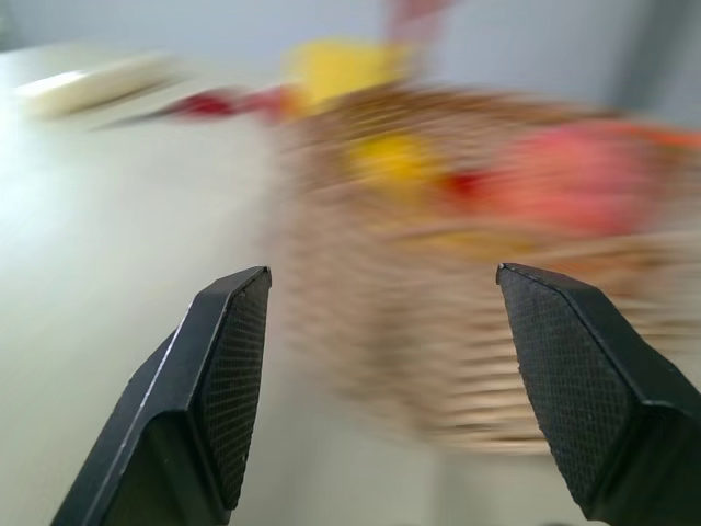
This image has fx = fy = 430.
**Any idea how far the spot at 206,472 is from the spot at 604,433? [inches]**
2.3 in

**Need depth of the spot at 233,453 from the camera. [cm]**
7.0 cm

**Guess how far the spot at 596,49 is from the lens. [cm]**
85.9 cm

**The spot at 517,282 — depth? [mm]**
94 mm

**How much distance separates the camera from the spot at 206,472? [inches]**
2.5 in

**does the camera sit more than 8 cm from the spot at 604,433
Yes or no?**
no

